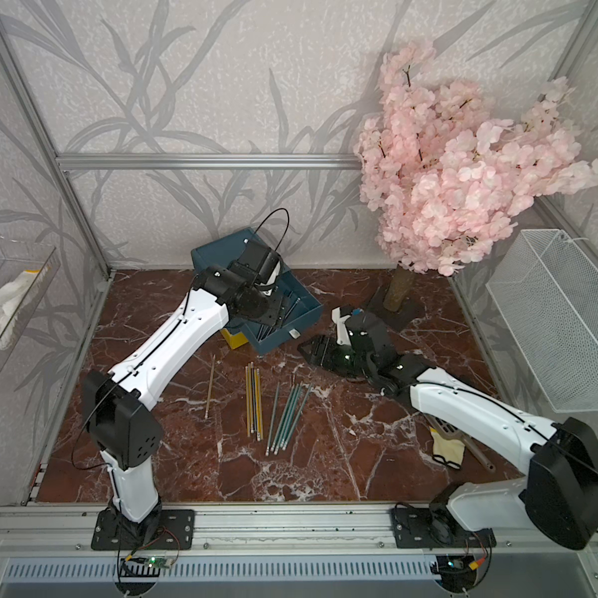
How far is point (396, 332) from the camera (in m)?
1.070
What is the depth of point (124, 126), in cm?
91.2
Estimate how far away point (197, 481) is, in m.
0.815
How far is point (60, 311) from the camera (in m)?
1.024
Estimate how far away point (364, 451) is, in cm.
85.7
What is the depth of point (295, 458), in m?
0.845
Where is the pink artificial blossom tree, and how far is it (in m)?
(443, 180), 0.627 m
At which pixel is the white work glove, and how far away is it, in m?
(3, 312), 0.649 m
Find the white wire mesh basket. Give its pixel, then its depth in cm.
(584, 357), 62.9 cm
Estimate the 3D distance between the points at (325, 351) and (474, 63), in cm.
71.8
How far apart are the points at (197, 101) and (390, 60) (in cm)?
43.4
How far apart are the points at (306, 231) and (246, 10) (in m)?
0.588
